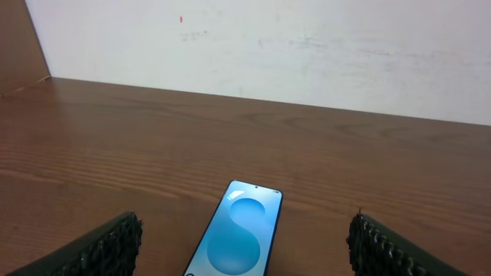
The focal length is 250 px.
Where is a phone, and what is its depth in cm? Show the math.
Position in the image: (232, 251)
Edge pixels: (207, 227), (272, 243)
Size in pixels = sqrt((272 - 207)^2 + (243 - 227)^2) = 67 px
Physical size ≈ 7.5 cm
Distance from the camera = focal length * physical size / size in pixels = 250 * 7.5 / 67 = 28.0 cm
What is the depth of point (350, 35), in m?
0.53
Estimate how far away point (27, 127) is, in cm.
44.2
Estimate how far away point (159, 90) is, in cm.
62.7
